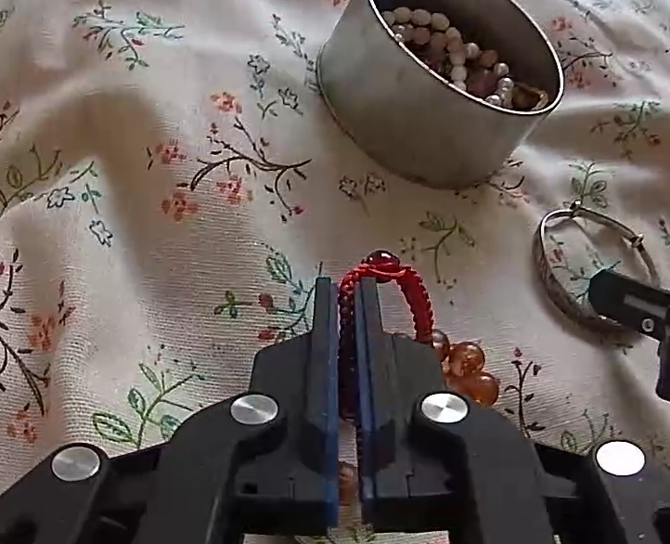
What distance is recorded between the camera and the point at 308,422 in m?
0.079

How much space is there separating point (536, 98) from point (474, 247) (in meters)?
0.084

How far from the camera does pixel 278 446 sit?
77mm

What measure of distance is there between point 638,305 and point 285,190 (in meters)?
0.134

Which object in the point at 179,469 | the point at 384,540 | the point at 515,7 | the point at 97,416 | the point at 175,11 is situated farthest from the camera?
the point at 515,7

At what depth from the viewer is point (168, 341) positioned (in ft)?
0.512

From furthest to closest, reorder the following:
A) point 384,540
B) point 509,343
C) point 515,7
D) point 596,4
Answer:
point 596,4
point 515,7
point 509,343
point 384,540

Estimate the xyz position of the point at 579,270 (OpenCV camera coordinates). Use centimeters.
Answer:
(10.0, 0.3, 22.1)

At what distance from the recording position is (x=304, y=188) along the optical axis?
0.196m

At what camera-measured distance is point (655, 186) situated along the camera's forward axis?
0.836ft

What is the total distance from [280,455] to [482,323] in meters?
0.134

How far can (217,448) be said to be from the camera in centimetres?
7.1

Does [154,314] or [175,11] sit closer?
[154,314]

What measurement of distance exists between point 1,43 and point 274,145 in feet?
0.407

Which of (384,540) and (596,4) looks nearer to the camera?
(384,540)

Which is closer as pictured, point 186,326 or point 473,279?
point 186,326

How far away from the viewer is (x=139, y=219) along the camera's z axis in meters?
0.167

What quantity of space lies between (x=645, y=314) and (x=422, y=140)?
0.107 metres

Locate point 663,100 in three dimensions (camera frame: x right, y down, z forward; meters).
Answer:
(0.180, -0.085, 0.264)

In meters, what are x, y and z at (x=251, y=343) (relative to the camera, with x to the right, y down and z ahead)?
(-0.024, 0.021, 0.163)

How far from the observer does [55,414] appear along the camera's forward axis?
12.1 centimetres

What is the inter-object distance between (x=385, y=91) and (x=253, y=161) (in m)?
0.058

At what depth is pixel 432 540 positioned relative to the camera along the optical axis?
0.149 meters
